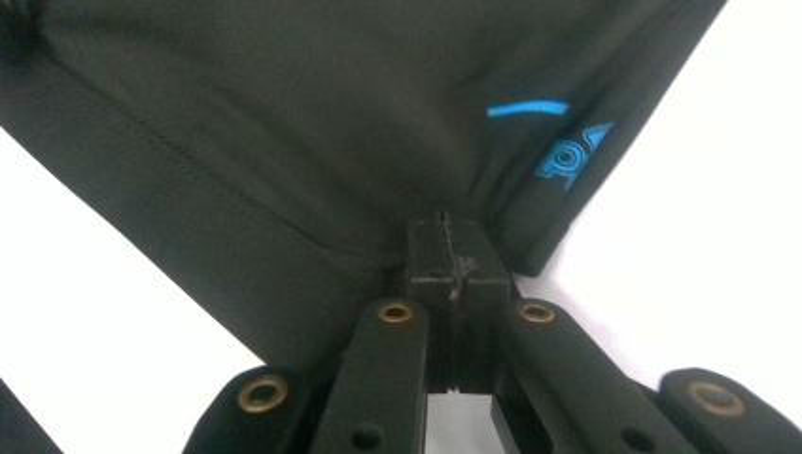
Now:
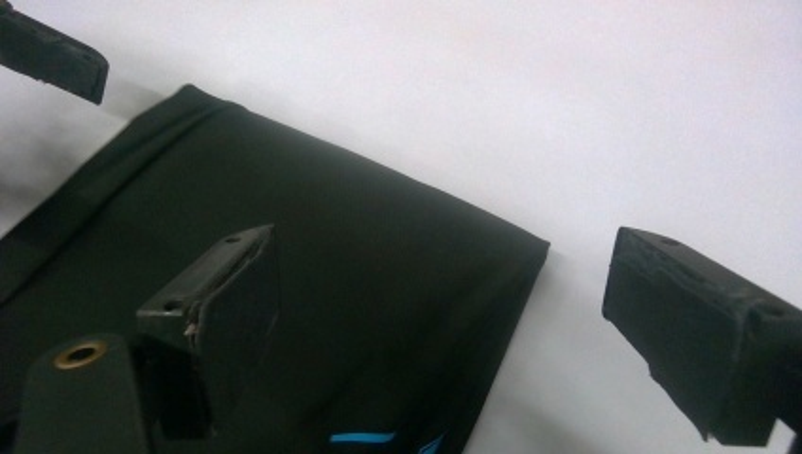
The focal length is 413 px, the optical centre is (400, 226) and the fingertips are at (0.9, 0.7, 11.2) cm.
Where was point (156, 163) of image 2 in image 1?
out of view
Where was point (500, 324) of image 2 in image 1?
[700, 2]
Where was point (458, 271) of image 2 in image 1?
out of view
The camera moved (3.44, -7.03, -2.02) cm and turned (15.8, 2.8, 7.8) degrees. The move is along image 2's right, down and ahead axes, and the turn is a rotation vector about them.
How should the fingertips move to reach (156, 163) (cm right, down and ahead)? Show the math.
In image 1: out of view, so can't triangulate
Estimated depth ≈ 17.9 cm
Right of the camera = (x - centre x) × depth / focal length = (156 - 400) × 17.9 / 413 = -10.6 cm
Down from the camera = (y - centre y) × depth / focal length = (163 - 226) × 17.9 / 413 = -2.7 cm
From the fingertips = (right, down, depth) - fingertips = (-10.6, -2.7, 17.9) - (0.9, 0.7, 11.2) = (-11.5, -3.4, 6.7) cm
Would closing now pinch that exact spot? no
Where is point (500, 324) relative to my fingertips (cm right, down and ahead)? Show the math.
In image 1: (700, 2)
Lens distortion: small
Corrected for the turn = (700, 2) rotated by (-15.8, -2.8, -7.8) degrees = (619, 106)
Shift in y = 106 - 324 = -218 px
Pixels from centre = 106 - 226 = -120 px
Depth = (focal length × move down - pixels from centre × move ahead) / shift = (413 × (-7.03) - (-120) × (-2.02)) / (-218) = (-2903.39 - 242.4) / (-218) = -3145.79 / (-218) = 14.4 cm
Right of the camera = (x - centre x) × depth / focal length = (500 - 400) × 14.4 / 413 = 3.5 cm
Down from the camera = (y - centre y) × depth / focal length = (324 - 226) × 14.4 / 413 = 3.4 cm
From the fingertips = (right, down, depth) - fingertips = (3.5, 3.4, 14.4) - (0.9, 0.7, 11.2) = (2.6, 2.7, 3.2) cm
Would closing now pinch that exact spot? no
